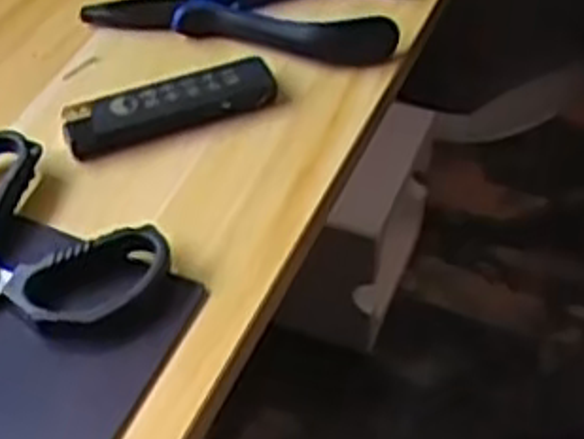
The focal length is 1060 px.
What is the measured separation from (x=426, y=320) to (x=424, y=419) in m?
0.152

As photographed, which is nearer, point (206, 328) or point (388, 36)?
point (206, 328)

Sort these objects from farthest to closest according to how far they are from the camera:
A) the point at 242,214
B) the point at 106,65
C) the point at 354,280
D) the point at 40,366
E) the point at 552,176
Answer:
the point at 552,176 → the point at 354,280 → the point at 106,65 → the point at 242,214 → the point at 40,366

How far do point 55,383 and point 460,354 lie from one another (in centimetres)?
104.0

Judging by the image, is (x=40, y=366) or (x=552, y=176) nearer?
(x=40, y=366)

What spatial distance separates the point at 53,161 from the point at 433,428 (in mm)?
938

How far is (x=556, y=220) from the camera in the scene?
149.2cm

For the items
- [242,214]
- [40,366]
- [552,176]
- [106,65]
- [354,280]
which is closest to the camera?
[40,366]

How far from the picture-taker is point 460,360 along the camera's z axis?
1301 mm

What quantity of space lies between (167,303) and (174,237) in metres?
0.022

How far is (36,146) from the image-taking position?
0.361m

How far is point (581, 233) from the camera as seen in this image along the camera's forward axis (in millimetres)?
1480

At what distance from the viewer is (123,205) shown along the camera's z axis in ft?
1.142

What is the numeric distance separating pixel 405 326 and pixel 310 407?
0.172 metres

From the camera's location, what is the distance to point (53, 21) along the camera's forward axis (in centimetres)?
41.8

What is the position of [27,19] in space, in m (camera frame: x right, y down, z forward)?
(-0.107, -0.080, 0.420)

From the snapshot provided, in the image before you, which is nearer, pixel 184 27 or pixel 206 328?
pixel 206 328

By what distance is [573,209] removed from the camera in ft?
4.971

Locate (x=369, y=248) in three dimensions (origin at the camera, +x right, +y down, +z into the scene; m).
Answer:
(0.086, 0.032, 1.183)

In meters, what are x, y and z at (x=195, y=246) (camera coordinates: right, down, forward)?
(-0.031, 0.009, 0.340)

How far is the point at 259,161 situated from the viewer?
1.202 ft

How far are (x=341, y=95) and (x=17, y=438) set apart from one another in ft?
0.562

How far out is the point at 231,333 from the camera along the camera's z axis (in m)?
0.324
